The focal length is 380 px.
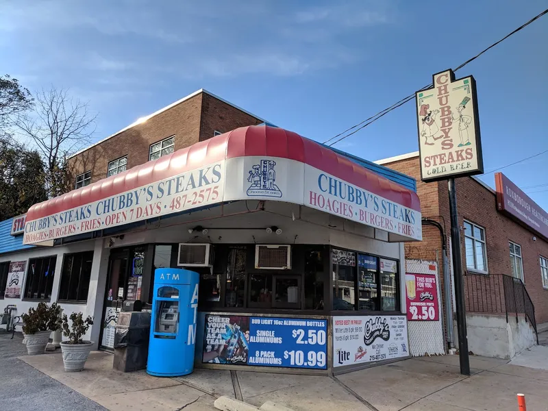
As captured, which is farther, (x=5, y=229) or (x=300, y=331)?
(x=5, y=229)

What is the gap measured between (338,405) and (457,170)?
523cm

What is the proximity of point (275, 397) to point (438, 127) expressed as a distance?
21.2 feet

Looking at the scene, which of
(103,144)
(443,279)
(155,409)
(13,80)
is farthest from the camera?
(13,80)

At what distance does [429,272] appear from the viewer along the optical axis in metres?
11.0

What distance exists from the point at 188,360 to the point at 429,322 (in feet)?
21.8

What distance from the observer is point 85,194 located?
902cm

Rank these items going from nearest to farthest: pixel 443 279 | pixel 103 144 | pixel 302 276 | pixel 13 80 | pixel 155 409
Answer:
pixel 155 409 → pixel 302 276 → pixel 443 279 → pixel 103 144 → pixel 13 80

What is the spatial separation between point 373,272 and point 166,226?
5.09m

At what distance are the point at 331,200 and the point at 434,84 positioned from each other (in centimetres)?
445

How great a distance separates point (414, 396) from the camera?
632 cm

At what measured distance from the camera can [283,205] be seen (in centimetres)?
751

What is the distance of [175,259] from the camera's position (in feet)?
29.0

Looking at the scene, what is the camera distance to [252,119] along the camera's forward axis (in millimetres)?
13312

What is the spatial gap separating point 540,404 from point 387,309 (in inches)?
156

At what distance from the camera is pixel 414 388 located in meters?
6.82

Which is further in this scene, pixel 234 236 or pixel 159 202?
pixel 234 236

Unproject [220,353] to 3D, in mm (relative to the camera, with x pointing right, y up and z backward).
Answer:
(-1087, -3022, -7879)

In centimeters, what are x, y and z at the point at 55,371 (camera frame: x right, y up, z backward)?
(-428, -326, -755)

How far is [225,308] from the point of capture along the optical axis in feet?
26.7

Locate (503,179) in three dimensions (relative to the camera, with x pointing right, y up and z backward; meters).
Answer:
(9.68, 1.08, -16.25)

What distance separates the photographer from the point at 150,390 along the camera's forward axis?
632 cm

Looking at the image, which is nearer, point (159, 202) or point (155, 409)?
point (155, 409)
